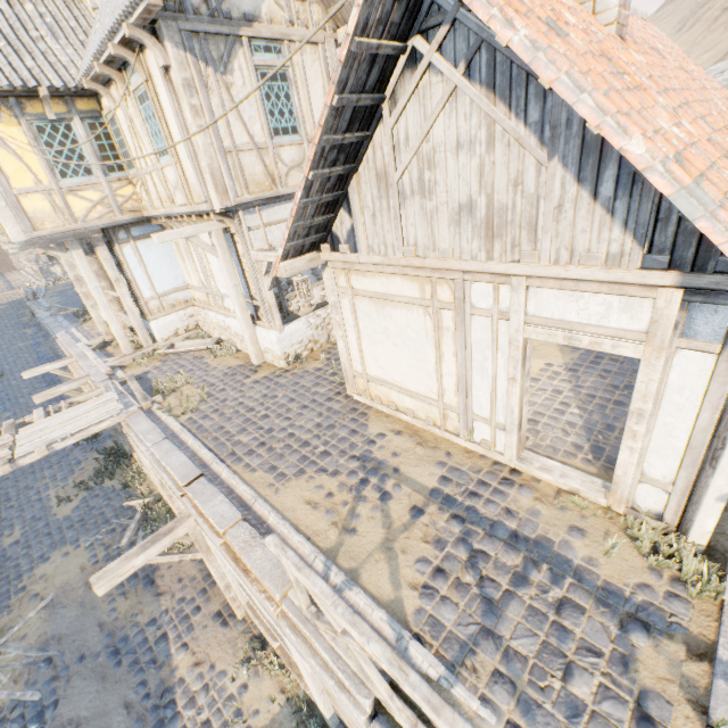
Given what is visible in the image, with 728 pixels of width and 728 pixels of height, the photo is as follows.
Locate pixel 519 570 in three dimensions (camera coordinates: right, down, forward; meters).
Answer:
(1.80, 2.39, 4.21)

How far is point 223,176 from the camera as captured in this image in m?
7.51

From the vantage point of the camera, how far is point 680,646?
11.1ft

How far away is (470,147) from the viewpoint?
3.87m

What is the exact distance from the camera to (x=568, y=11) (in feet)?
11.7

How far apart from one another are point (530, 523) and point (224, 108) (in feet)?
29.5

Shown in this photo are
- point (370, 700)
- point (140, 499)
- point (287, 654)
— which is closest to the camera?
point (370, 700)

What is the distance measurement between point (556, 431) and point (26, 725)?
10537 mm

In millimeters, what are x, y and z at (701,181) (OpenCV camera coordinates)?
(2336, -1265, 2521)

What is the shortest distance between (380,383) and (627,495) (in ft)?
13.3

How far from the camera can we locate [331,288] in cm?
677

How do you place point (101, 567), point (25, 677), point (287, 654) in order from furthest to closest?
1. point (101, 567)
2. point (25, 677)
3. point (287, 654)

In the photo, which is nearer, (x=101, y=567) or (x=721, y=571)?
(x=721, y=571)

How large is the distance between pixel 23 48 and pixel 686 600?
1538cm

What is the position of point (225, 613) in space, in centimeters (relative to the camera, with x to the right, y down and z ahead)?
(-287, 518, 755)

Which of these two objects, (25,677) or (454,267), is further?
(25,677)

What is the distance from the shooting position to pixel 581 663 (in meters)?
3.40

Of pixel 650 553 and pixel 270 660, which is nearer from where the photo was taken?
pixel 650 553

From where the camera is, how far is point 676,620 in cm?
357

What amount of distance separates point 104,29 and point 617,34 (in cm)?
927

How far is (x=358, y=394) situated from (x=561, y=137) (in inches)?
218

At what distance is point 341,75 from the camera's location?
363 centimetres

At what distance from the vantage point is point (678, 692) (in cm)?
313
